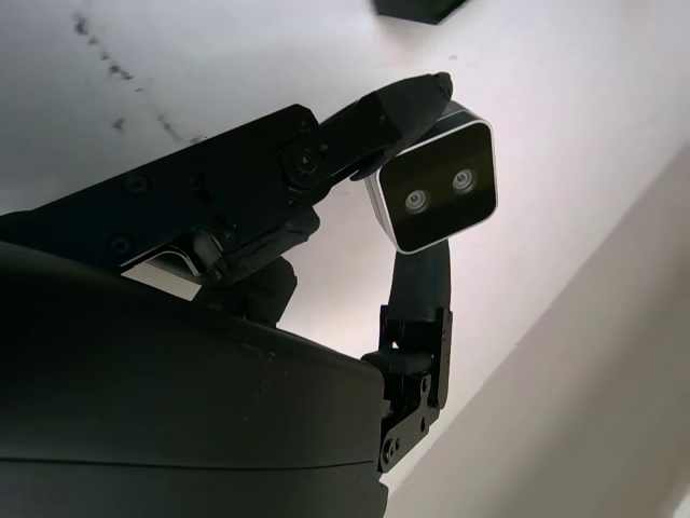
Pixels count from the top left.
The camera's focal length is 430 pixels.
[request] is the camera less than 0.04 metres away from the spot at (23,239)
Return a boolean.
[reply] False
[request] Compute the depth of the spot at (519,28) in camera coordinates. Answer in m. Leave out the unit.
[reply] 0.260
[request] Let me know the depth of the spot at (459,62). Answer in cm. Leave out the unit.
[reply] 24.2
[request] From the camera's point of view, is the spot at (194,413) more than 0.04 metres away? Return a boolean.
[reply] True
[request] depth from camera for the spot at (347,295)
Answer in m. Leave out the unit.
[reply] 0.288
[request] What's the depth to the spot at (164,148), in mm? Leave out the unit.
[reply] 167
